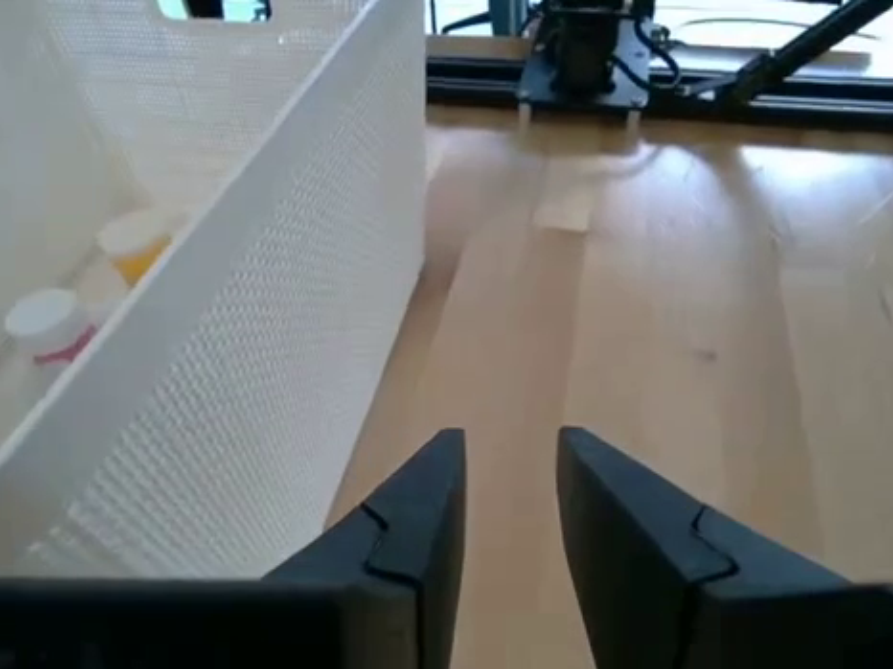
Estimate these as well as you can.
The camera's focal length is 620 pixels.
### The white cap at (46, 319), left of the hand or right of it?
Aligning the TCP with the white cap at (46, 319) requires a shift to the left.

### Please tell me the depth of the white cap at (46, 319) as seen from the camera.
The camera sees the white cap at (46, 319) at a depth of 34.4 cm.

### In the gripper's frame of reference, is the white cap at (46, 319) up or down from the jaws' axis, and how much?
In gripper coordinates, the vertical correction needed to align with the white cap at (46, 319) is 4.5 cm down.

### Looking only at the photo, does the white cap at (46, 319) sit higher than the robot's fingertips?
Yes.

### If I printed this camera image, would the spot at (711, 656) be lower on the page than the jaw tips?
Yes.

